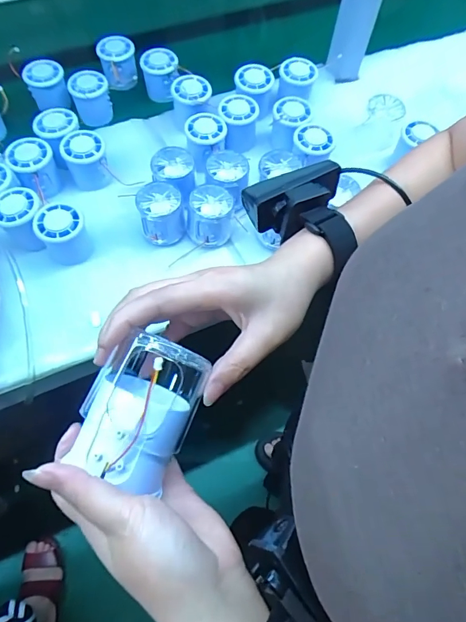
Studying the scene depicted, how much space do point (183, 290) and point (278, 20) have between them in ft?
2.555

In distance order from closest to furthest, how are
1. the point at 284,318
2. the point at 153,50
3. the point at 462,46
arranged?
the point at 284,318, the point at 153,50, the point at 462,46

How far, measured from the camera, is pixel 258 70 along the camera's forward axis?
23.31 inches

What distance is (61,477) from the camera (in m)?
0.189

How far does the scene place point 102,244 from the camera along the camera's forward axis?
1.673ft

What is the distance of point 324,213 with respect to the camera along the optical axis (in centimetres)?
28.4

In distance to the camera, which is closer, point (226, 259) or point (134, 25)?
point (226, 259)

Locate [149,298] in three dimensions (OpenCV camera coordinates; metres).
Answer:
(-0.044, -0.007, 0.218)

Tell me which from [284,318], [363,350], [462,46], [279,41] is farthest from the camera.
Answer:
[279,41]

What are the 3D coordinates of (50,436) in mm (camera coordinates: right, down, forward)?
(-451, 310, 1010)

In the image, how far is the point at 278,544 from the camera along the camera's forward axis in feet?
0.735

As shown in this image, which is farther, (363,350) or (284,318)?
(284,318)

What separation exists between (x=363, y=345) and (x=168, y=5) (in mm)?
964

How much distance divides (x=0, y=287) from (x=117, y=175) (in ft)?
0.679

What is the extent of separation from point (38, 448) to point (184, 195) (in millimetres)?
808

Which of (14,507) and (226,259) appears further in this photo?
(14,507)

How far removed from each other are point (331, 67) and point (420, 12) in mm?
474

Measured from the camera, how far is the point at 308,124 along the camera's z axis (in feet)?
1.828

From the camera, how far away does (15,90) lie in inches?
24.13

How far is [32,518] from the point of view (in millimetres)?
1105

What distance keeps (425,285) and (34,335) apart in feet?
1.461

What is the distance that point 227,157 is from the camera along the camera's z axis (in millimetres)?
521

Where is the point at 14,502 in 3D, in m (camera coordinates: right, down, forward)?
(-0.574, 0.501, 1.076)
